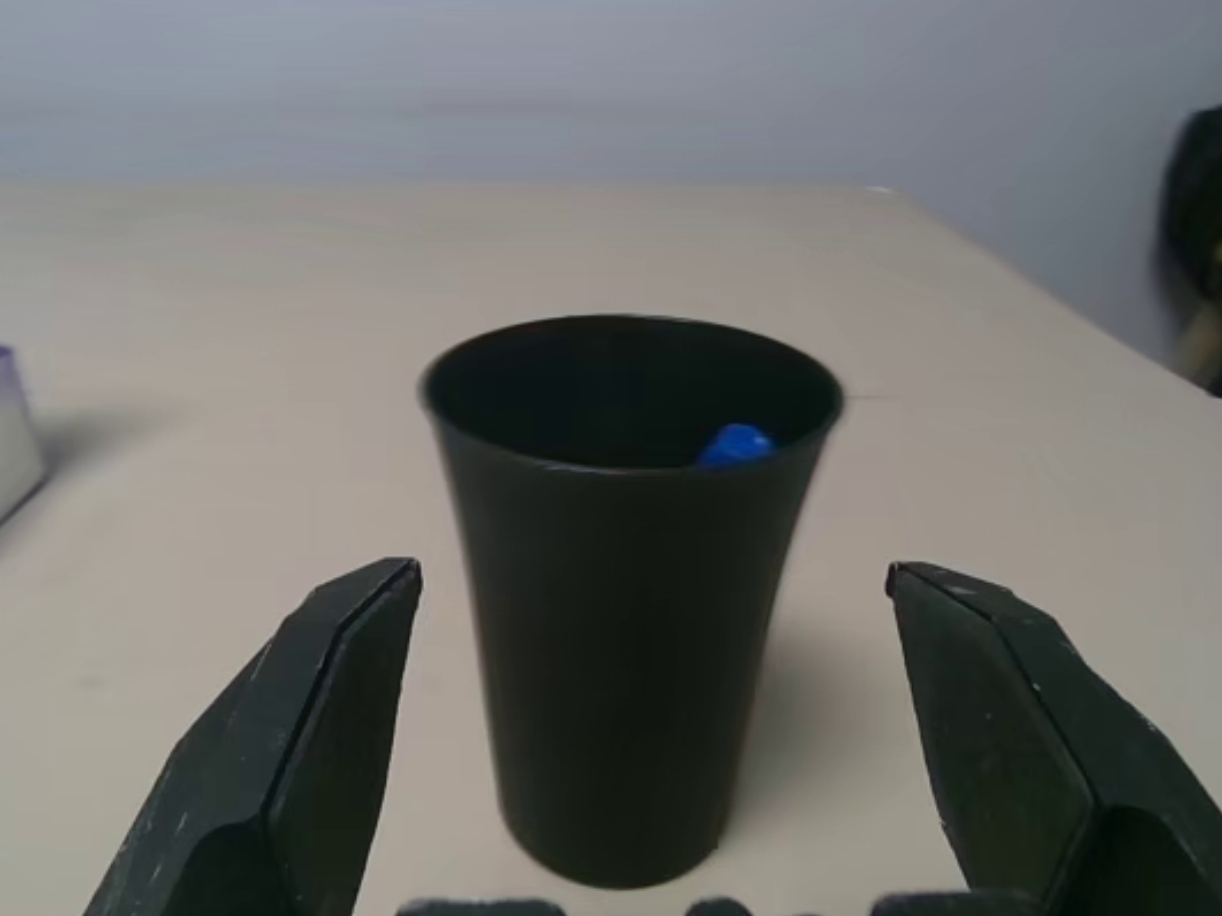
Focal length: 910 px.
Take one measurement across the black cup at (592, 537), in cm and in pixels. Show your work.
True size ≈ 12.9 cm
Opposite edges: (511, 833), (653, 318)
Size in the image = √((653 − 511)² + (833 − 318)²) = 534 px
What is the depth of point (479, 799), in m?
0.234
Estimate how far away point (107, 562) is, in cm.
33.0
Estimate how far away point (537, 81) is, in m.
1.245
